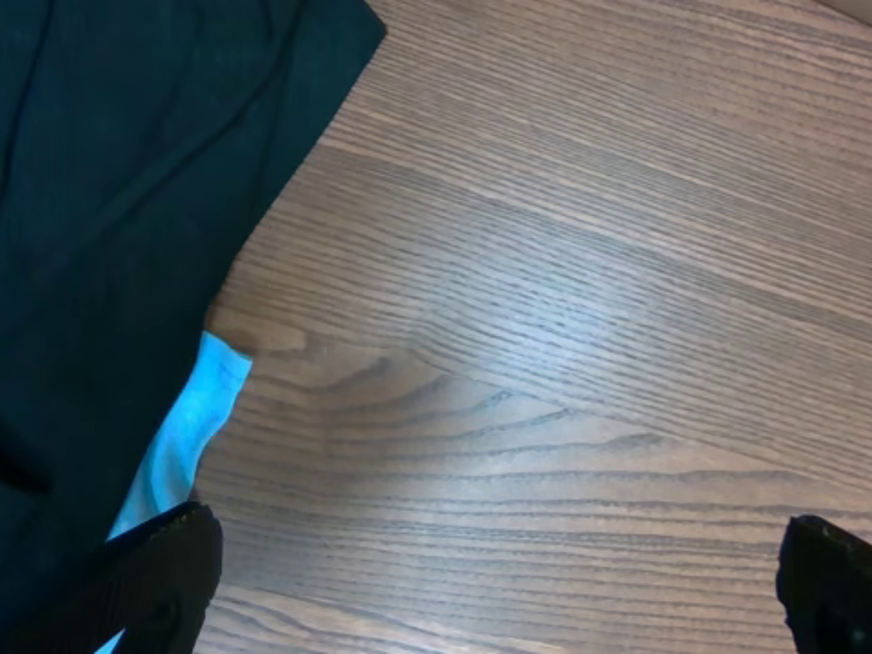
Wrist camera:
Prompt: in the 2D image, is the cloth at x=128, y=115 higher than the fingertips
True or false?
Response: True.

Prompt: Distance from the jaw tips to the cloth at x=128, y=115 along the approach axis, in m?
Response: 0.189 metres.

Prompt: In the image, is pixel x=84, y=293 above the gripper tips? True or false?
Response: True.

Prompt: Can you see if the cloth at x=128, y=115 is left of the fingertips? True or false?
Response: True.

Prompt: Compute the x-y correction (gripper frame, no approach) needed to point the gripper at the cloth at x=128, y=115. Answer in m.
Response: Left: 0.158 metres; up: 0.045 metres.

